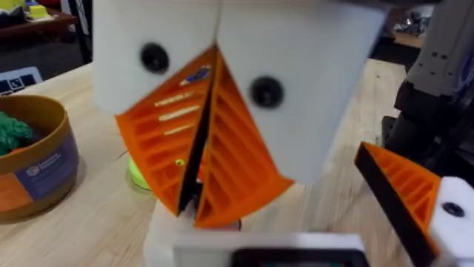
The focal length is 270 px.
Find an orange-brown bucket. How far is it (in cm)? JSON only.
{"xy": [38, 169], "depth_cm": 29.1}
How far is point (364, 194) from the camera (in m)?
0.39
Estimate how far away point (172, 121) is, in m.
0.12
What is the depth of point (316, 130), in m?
0.10
